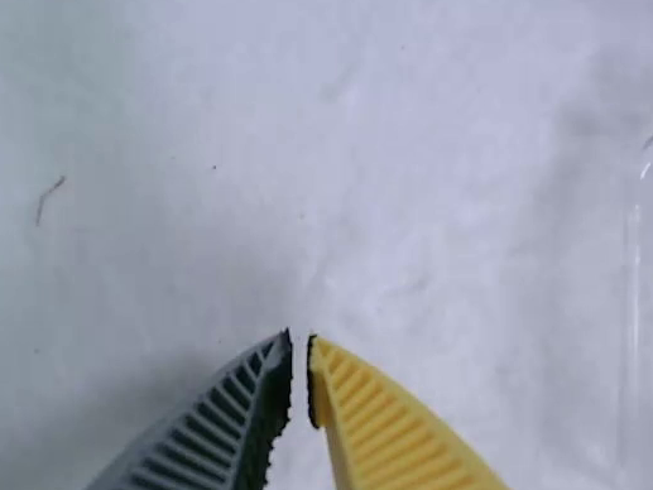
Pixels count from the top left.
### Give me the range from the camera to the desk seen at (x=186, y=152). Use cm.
16.6 cm

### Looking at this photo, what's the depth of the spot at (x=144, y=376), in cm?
14.8 cm

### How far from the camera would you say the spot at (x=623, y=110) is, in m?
0.171 m

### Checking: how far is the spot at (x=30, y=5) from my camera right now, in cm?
17.9 cm

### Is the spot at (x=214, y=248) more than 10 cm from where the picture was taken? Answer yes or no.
Yes

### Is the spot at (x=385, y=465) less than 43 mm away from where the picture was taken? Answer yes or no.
No

